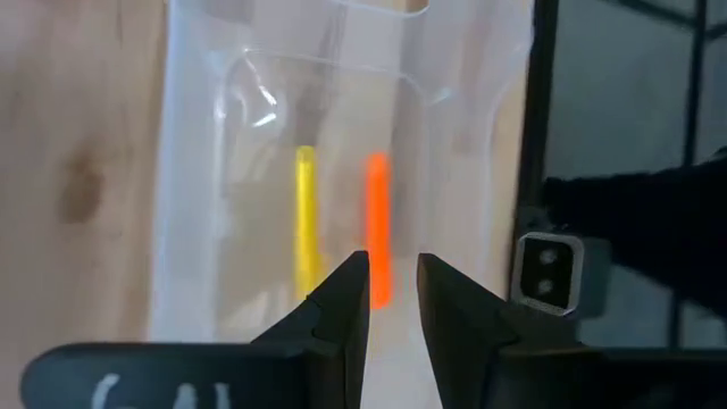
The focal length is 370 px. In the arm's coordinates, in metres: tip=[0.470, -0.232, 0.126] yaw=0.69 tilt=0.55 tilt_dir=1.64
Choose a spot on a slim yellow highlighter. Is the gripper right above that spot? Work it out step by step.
Slim yellow highlighter: at (309, 274)
Going straight down, the gripper lands at: (321, 258)
Offset right in the image ≈ -0.007 m
Offset up in the image ≈ -0.008 m
Image right, in the arm's axes = (cos(yaw), sin(yaw)) = (cos(0.69), sin(0.69)) = (0.771, 0.637)
Image up, in the arm's axes = (-sin(yaw), cos(yaw)) = (-0.637, 0.771)
Move = offset right · image right + offset up · image up = -0.007 · (0.771, 0.637) + (-0.008) · (-0.637, 0.771) = (0.000, -0.011) m
Target = tip + move = (0.470, -0.232) + (0.000, -0.011) = (0.470, -0.243) m
Length of the move = √(0.000² + (-0.011)²) = 0.011 m
Lined up (within 0.02 m)? 0.011 < 0.02, so yes
